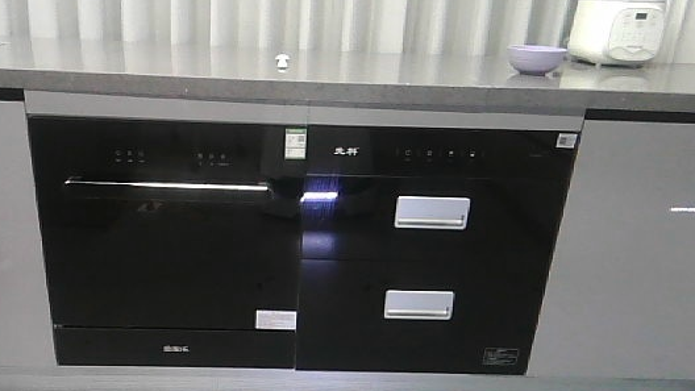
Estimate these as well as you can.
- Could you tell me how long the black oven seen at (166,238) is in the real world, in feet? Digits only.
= 3.8
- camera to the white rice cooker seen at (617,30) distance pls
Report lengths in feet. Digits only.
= 5.6
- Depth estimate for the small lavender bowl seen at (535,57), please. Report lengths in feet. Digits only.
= 4.9
